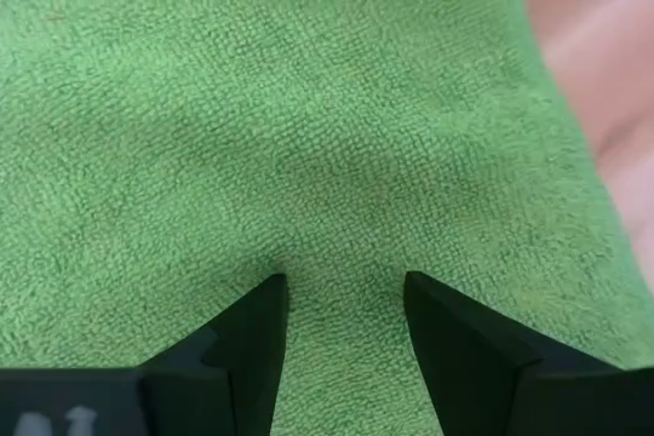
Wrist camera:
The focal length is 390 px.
To line up with the green towel seen at column 181, row 147, the gripper must shift left.
From the wrist cam's viewpoint, getting the tool on the green towel seen at column 181, row 147 means going up.
